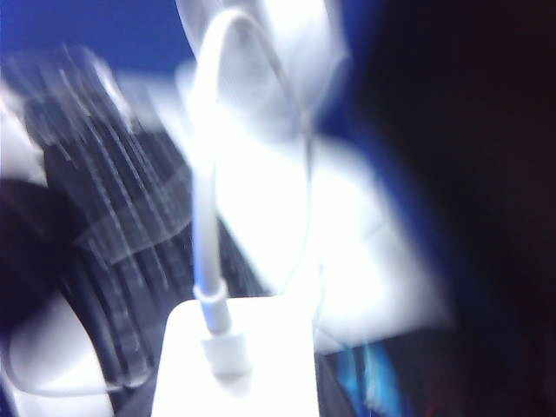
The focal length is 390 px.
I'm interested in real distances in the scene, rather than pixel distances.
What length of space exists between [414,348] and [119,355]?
26.5cm

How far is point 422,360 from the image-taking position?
0.38 m

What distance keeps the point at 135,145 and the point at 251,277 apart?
0.24m

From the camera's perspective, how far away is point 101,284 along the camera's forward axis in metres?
0.33

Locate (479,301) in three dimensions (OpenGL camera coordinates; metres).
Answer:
(0.219, -0.105, -0.443)

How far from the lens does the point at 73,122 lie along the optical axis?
0.49 metres

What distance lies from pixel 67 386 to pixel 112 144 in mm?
285

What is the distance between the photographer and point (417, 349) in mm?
383

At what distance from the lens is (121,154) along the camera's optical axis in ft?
1.54

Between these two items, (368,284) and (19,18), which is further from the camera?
(19,18)

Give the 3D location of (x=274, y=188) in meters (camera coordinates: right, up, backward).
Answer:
(-0.012, 0.026, -0.541)

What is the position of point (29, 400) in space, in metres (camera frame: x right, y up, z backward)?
(-0.177, -0.135, -0.275)

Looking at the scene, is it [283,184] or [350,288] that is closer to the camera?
[350,288]

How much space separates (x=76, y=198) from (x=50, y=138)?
114mm

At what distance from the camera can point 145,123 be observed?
0.53 meters

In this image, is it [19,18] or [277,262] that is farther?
[19,18]

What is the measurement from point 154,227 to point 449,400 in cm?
31.5

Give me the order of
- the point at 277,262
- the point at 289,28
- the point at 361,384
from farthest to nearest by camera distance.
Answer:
the point at 289,28 → the point at 277,262 → the point at 361,384

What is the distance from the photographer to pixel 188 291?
1.127 feet

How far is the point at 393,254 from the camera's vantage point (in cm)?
50.1

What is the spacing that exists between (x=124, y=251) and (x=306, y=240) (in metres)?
0.21

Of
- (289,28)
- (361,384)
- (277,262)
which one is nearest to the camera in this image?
(361,384)

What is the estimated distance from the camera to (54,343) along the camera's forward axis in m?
0.31
